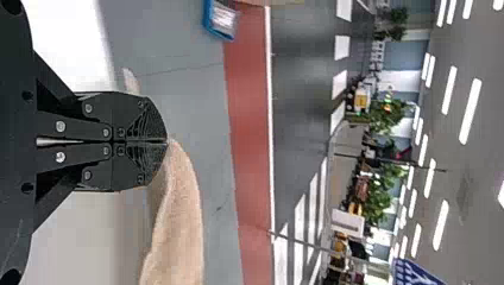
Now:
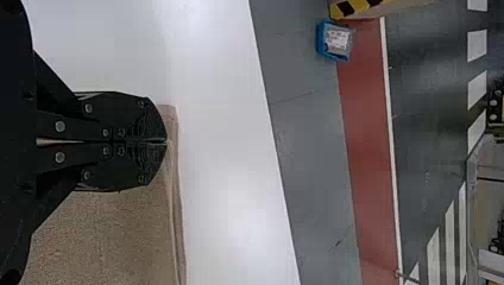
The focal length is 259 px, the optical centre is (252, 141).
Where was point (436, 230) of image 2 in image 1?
[302, 196]
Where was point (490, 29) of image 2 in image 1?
[352, 36]
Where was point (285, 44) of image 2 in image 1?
[170, 13]
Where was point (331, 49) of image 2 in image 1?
[216, 26]
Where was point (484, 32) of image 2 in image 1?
[348, 38]
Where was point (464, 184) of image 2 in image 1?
[325, 159]
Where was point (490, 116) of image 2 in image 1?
[347, 106]
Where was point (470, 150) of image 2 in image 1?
[331, 132]
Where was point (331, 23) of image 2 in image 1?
[218, 1]
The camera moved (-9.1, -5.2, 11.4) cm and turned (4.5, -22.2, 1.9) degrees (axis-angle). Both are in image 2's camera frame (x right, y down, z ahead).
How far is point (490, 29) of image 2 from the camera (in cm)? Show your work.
Same point in image 1: (352, 36)
Lens distortion: small
Without the rotation = (352, 36) rotated by (-4.5, 22.2, -1.9) degrees = (485, 29)
Parallax in x = 485 - 490 = -5 px, too small to triangulate
Depth ≈ 624.1 cm
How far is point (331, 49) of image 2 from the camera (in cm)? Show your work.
Same point in image 1: (216, 26)
Lens distortion: small
Without the rotation = (216, 26) rotated by (-4.5, 22.2, -1.9) degrees = (314, 47)
Parallax in x = 314 - 331 = -17 px
Pixels from centre = 314 - 252 = 62 px
Depth = (focal length · move right - pixels from centre · move ahead) / parallax = (259 · (-9.1) - 62 · 11.4) / (-17) = (-2356.9 - 706.8) / (-17) = -3063.7 / (-17) = 180.2 cm
